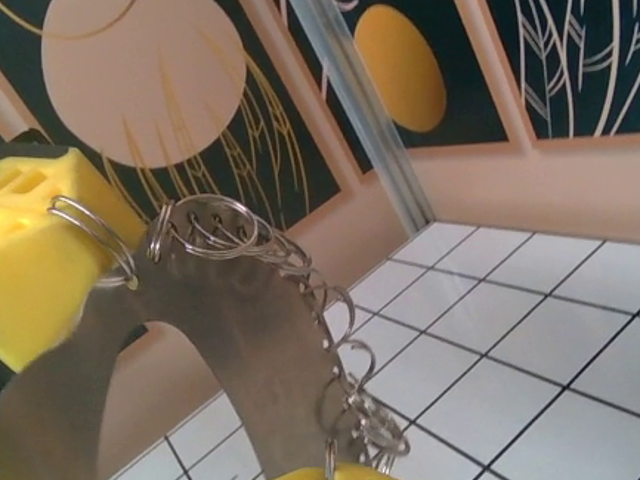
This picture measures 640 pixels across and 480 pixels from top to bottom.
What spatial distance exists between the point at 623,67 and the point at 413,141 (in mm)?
361

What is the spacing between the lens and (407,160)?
908 mm

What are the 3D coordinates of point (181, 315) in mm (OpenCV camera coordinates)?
(-33, 18, 137)

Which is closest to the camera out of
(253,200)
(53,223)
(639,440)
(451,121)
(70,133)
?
(53,223)

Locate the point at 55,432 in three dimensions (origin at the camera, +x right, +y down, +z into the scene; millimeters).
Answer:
(-61, 44, 130)

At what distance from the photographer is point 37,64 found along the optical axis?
699mm

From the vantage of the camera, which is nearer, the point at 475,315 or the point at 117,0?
the point at 475,315

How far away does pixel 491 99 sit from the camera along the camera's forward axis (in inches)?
27.42

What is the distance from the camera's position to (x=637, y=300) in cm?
53.4

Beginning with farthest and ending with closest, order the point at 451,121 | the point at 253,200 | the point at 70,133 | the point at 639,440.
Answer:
1. the point at 253,200
2. the point at 451,121
3. the point at 70,133
4. the point at 639,440

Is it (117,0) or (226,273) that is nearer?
(226,273)

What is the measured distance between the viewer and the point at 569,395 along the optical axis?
0.476 meters

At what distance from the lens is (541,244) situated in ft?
2.297

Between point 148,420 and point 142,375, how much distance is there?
6.2 cm

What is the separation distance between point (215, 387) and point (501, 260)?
415 mm

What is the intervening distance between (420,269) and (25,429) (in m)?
0.698

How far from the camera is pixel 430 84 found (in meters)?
0.770

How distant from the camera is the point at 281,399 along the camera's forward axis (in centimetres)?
15.5

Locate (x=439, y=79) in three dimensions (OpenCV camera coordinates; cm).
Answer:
(15.0, -20.1, 74.7)

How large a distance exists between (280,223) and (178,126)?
0.643 feet

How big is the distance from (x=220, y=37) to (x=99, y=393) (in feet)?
2.405

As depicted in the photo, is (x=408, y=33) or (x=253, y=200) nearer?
(x=408, y=33)

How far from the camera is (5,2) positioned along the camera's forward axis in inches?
26.71
